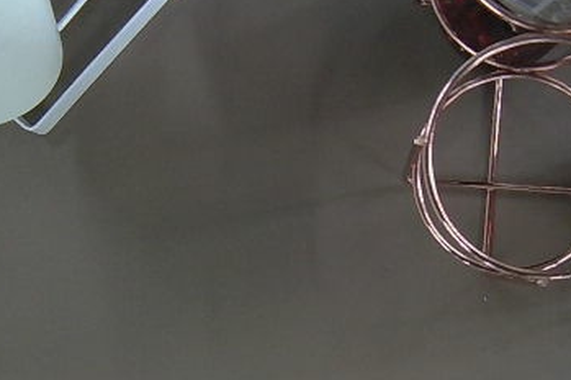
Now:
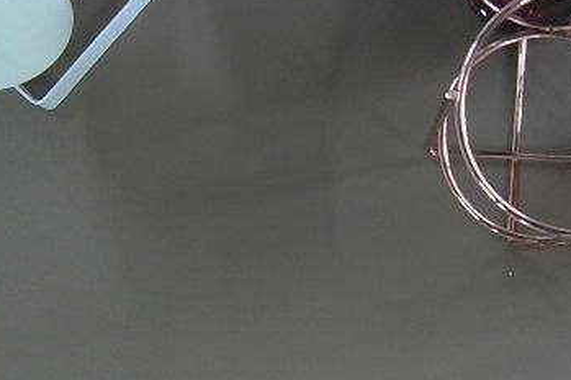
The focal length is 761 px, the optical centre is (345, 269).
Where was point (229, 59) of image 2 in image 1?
[215, 88]
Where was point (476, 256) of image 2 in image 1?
[452, 282]
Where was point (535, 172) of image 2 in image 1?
[511, 200]
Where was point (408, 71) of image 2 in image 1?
[388, 102]
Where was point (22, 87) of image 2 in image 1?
[14, 119]
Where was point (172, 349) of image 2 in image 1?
[157, 368]
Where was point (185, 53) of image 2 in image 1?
[173, 81]
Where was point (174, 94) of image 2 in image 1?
[161, 121]
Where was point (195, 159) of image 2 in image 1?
[181, 185]
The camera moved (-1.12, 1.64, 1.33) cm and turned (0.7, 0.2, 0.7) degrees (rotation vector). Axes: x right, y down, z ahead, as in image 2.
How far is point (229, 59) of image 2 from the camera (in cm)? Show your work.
Match in image 1: (215, 88)
Lens distortion: small
Corrected for the turn = (215, 88) rotated by (-0.7, -0.2, -0.7) degrees = (210, 99)
Disparity in y = 99 - 59 = 40 px
Pixels from centre = 99 - 269 = -170 px
Depth = (focal length * move down - pixels from centre * move ahead) / disparity = (761 * 1.64 - (-170) * 1.33) / 40 = (1248.04 - (-226.1)) / 40 = 1474.14 / 40 = 36.9 cm
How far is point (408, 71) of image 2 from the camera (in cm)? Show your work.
Match in image 1: (388, 102)
Lens distortion: small
Corrected for the turn = (388, 102) rotated by (-0.7, -0.2, -0.7) degrees = (383, 111)
Disparity in y = 111 - 71 = 40 px
Pixels from centre = 111 - 269 = -158 px
Depth = (focal length * move down - pixels from centre * move ahead) / disparity = (761 * 1.64 - (-158) * 1.33) / 40 = (1248.04 - (-210.14)) / 40 = 1458.18 / 40 = 36.5 cm
